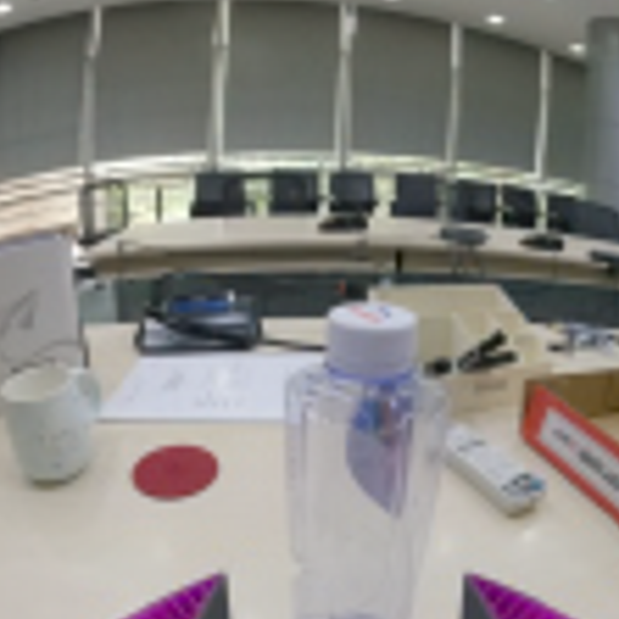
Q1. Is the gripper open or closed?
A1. The gripper is open, with a wide gap between its fingers.

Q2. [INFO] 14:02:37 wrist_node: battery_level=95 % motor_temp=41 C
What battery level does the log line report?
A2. 95 %

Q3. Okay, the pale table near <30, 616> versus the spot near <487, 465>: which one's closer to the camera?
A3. Of the two, the pale table near <30, 616> and the spot near <487, 465>, the one nearest the camera is the pale table.

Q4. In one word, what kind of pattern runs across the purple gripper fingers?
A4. ridges

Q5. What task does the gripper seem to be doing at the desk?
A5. approaching a clear bottle

